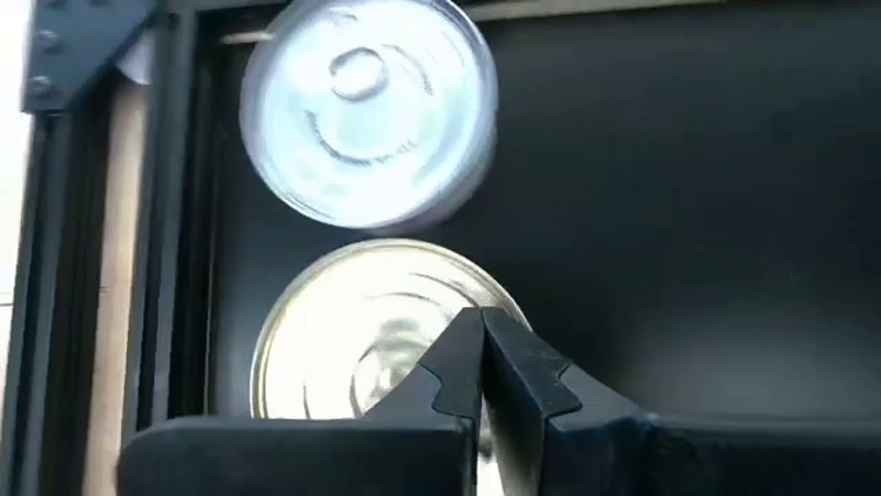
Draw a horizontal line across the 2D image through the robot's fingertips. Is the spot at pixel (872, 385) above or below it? below
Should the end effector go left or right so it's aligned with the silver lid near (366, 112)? left
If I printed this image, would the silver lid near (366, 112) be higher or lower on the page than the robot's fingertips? higher
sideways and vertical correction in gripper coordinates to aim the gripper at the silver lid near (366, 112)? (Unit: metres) 0.03 metres to the left; 0.05 metres up
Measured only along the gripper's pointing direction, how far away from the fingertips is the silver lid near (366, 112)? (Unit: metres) 0.05 metres
